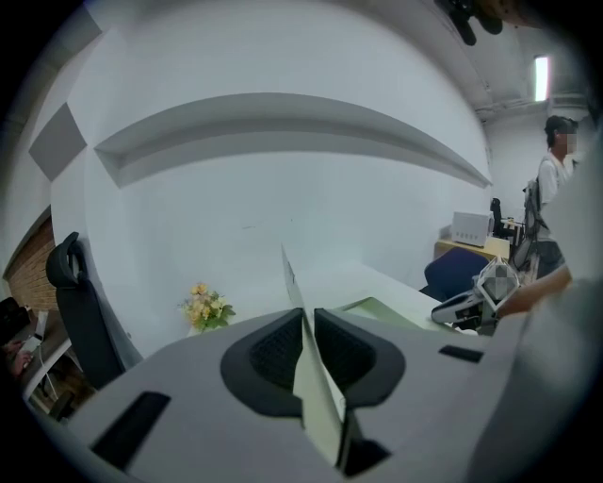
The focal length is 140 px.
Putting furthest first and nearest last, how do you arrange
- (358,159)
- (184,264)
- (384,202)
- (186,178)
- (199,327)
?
1. (384,202)
2. (358,159)
3. (184,264)
4. (186,178)
5. (199,327)

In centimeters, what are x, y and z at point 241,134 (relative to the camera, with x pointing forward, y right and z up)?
(45.5, -24.1, 41.7)

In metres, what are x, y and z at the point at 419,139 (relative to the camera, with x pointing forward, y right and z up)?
(0.631, 0.733, 0.641)

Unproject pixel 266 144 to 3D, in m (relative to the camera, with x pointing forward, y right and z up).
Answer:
(0.492, -0.147, 0.380)

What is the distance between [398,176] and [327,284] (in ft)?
2.44

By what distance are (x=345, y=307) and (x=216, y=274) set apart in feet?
1.65

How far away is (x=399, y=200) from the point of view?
0.75 meters

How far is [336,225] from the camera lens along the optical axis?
647 millimetres

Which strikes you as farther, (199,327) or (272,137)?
(272,137)

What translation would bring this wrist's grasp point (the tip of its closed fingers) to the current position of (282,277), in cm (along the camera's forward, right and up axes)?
(50.3, -10.2, -11.1)

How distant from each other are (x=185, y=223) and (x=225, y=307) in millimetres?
356

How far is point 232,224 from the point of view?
0.51 metres

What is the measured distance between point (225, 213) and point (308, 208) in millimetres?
333

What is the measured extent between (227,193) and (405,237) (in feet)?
3.37

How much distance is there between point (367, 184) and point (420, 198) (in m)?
0.52

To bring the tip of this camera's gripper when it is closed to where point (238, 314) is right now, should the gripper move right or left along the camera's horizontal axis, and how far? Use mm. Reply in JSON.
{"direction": "left", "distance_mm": 238}

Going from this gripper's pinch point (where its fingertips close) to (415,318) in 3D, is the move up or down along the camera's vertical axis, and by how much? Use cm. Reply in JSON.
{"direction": "down", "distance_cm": 17.3}

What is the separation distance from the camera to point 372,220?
2.315ft

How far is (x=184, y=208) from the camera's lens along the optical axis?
445mm

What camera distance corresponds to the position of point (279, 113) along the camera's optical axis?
44.1 centimetres

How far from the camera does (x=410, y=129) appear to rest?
0.54m

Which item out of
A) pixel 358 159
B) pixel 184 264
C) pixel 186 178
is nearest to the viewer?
pixel 186 178

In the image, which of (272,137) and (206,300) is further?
(272,137)

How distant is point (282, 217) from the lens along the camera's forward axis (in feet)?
1.86

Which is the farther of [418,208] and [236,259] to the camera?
[418,208]

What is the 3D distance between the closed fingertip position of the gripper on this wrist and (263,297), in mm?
499

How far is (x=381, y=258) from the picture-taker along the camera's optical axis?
77.7 centimetres
